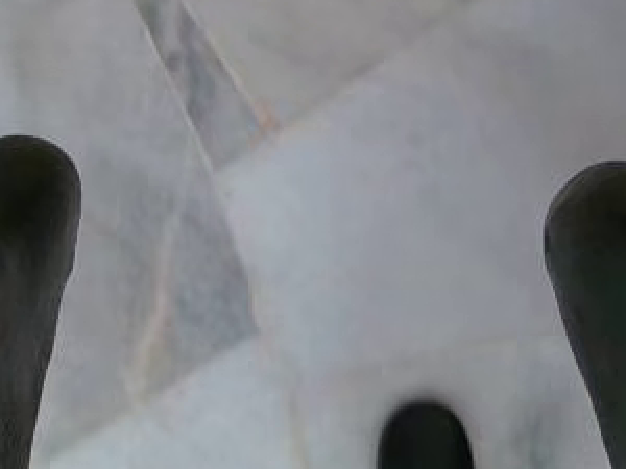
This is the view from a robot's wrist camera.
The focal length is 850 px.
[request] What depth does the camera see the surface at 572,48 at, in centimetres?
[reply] Its depth is about 70.3 centimetres.
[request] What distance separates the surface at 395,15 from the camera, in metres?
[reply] I'd say 0.708 metres.
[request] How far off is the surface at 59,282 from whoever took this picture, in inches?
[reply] Looks like 3.9 inches.
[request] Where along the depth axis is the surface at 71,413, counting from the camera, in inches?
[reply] Roughly 26.5 inches from the viewpoint.
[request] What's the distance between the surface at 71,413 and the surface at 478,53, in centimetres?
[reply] ~44.1 centimetres
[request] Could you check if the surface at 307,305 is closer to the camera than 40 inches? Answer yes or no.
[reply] Yes.
